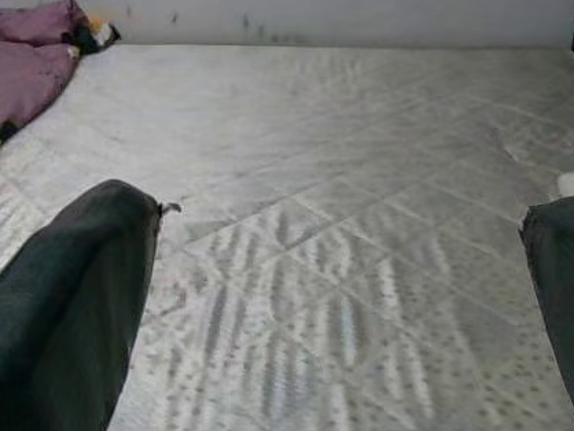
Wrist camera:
<question>Can you tell me which is farther away, the surface at 376,190 or the surface at 359,91?</question>
<answer>the surface at 359,91</answer>
<question>Can you tell me which is farther away, the surface at 0,169 or the surface at 398,63?</question>
<answer>the surface at 398,63</answer>
<question>Can you tell me which is farther away, the surface at 276,126 or the surface at 437,223?</question>
<answer>the surface at 276,126</answer>
